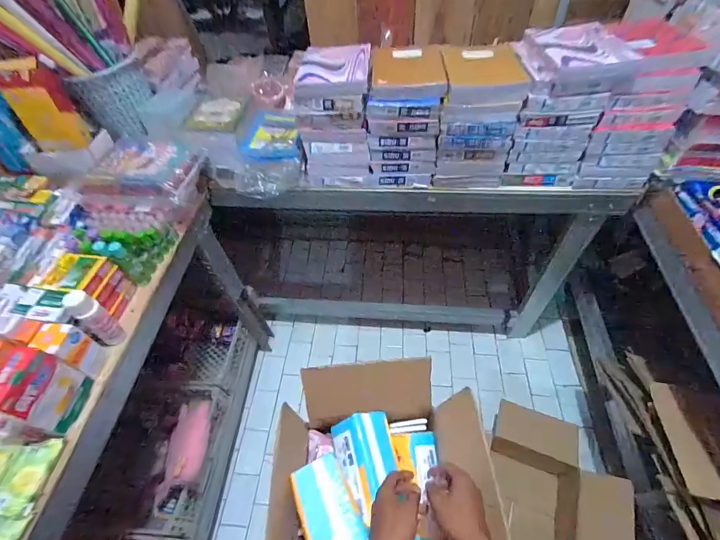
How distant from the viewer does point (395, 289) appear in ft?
5.693

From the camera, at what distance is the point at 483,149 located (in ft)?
2.759

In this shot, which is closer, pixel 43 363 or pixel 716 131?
pixel 43 363

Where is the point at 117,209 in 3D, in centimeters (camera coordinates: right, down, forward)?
(-56.0, -13.9, 82.5)

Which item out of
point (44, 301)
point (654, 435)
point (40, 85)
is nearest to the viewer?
point (44, 301)

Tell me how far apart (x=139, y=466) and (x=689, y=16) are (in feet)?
6.232

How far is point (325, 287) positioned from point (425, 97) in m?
1.092

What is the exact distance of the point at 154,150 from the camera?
2.848 feet

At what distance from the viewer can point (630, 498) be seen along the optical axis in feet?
3.112

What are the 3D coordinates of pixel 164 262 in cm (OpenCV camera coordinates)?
(-44.9, -1.7, 81.9)

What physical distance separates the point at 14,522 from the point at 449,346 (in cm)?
130.7

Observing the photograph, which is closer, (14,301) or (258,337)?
(14,301)

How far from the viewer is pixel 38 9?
0.833 m

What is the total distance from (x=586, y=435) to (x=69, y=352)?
1434mm

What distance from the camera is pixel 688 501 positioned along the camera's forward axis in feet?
2.411

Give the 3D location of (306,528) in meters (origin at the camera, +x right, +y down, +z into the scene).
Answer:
(-0.083, 0.398, 0.549)

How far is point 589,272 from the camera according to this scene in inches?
58.64

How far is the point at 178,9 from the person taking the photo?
1.403 metres

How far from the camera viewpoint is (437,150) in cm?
85.6

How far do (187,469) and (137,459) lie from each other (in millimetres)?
271

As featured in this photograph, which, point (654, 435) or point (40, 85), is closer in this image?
point (654, 435)

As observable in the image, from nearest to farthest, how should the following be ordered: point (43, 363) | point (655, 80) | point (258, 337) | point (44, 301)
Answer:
point (43, 363) < point (44, 301) < point (655, 80) < point (258, 337)

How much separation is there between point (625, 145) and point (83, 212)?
1257mm
